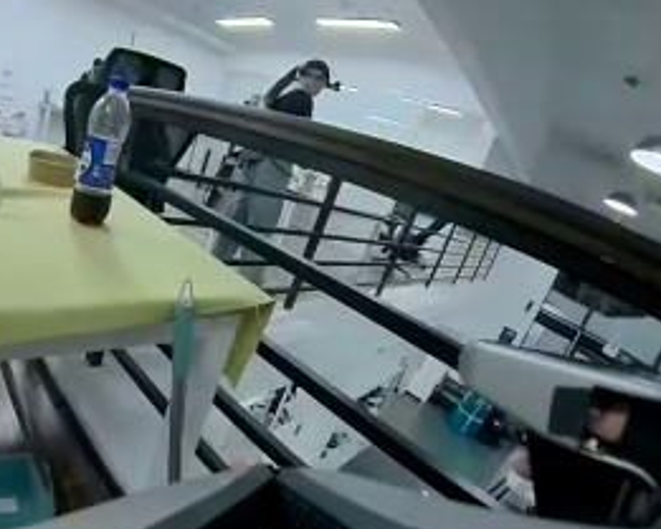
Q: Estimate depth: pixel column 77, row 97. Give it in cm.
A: 111.4 cm
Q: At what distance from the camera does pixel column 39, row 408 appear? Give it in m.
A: 0.939 m
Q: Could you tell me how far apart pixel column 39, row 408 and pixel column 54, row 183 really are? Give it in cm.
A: 77.6 cm
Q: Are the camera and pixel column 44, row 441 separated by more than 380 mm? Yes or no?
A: yes
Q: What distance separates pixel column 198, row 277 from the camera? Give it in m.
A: 0.497 m
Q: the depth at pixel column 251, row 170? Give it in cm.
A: 218.5 cm
